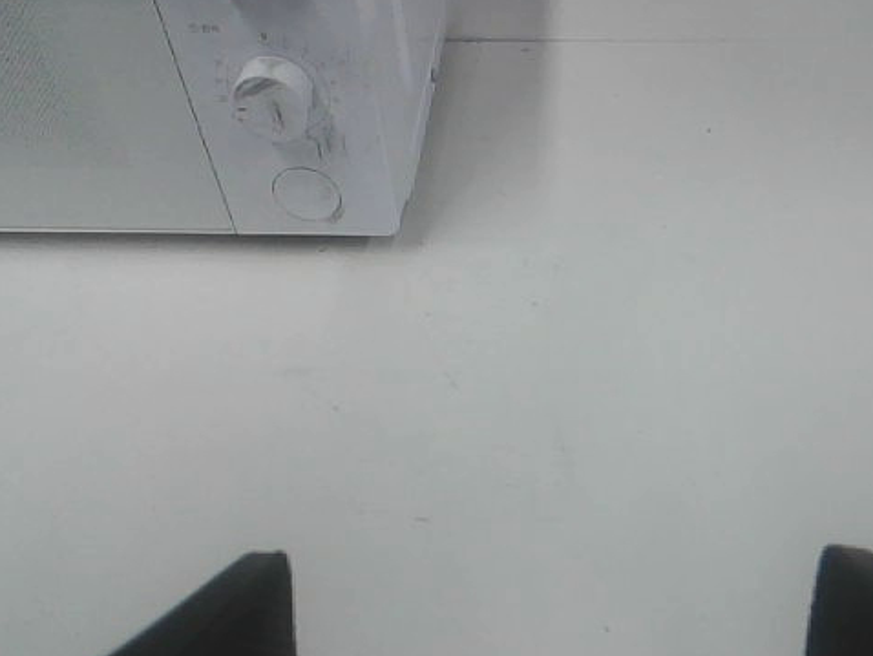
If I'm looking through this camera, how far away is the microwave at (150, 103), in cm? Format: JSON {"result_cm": 45.8}
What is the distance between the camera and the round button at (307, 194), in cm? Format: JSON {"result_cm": 49.7}
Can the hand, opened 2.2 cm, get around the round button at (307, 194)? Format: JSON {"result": false}
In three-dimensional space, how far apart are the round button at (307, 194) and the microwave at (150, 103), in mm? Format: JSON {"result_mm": 86}
